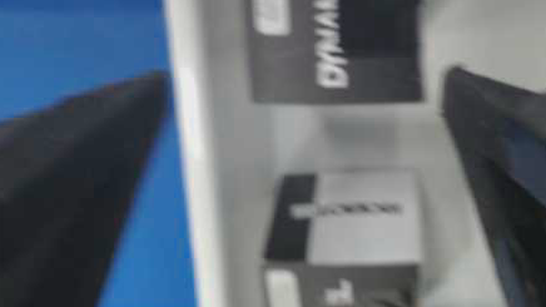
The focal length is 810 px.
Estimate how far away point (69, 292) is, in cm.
11.8
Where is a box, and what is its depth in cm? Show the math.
Pixel: (342, 258)
Edges: (266, 245), (420, 243)
Span in pixels = sqrt((420 - 266)^2 + (245 - 243)^2) = 154 px
Real span: about 4.5 cm
Distance = focal length * real span / span in pixels = 810 * 4.5 / 154 = 23.7 cm
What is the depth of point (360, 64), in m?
0.210
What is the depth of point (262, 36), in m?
0.211
